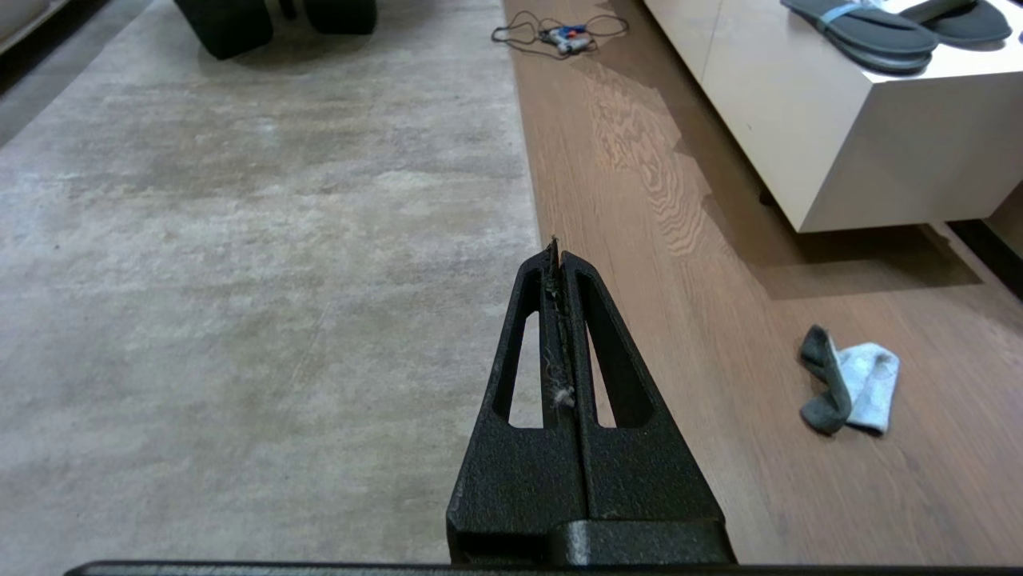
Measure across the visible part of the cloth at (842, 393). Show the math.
True size ≈ 14.3 cm
Opposite edges: (836, 431), (852, 346)
Size in the image = sqrt((852 - 836)^2 + (431 - 346)^2) = 86 px
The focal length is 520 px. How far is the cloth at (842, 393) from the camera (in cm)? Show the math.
Depth = focal length * true size / size in the image = 520 * 14.3 / 86 = 86.5 cm
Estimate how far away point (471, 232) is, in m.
1.134
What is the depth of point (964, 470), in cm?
76.1
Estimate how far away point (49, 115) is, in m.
1.503
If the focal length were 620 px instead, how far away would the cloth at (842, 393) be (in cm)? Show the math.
Depth = focal length * true size / size in the image = 620 * 14.3 / 86 = 103.1 cm
